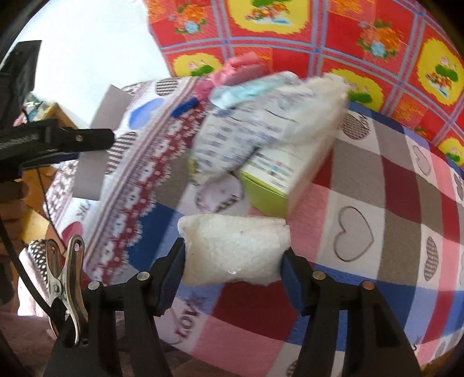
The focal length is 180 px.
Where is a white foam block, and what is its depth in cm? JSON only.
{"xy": [235, 249], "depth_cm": 10.6}
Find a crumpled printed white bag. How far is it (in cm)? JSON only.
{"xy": [255, 130], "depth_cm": 12.4}
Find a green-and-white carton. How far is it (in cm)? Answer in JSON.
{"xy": [287, 168], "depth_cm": 12.8}
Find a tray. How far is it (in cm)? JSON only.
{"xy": [90, 176], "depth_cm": 11.9}
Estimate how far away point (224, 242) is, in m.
0.108
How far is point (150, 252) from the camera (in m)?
0.172
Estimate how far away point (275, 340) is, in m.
0.119
